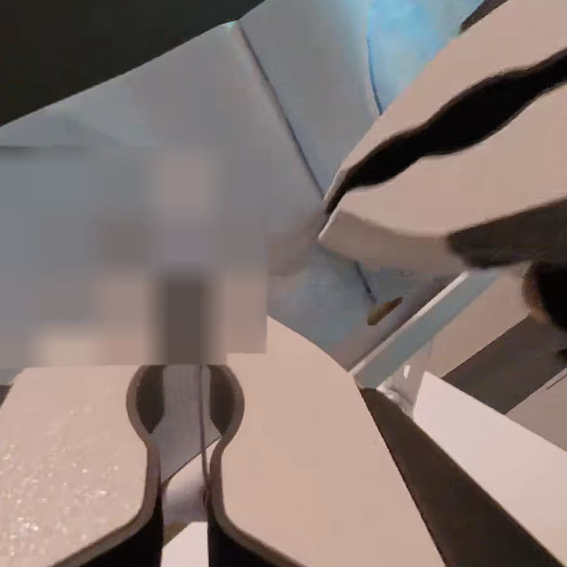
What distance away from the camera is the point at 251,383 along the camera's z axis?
95mm

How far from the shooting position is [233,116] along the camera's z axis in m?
0.171

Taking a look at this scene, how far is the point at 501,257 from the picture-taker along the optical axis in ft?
0.392

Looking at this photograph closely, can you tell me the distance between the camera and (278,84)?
17.9cm

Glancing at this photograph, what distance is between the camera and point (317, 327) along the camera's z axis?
179 mm

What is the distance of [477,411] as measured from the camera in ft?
1.207

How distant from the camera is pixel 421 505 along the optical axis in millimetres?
76

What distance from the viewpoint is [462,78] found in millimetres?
146
